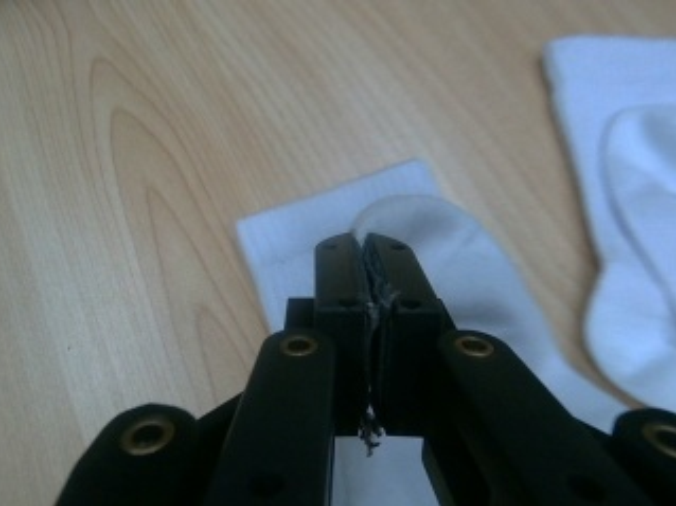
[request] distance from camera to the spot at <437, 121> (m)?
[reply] 0.185 m
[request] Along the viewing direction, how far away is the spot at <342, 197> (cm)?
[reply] 16.7 cm
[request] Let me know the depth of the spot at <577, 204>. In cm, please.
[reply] 17.6 cm
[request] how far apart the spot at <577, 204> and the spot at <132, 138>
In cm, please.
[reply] 17.0 cm
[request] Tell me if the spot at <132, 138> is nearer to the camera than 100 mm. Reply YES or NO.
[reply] NO
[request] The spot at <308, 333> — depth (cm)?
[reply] 7.6 cm
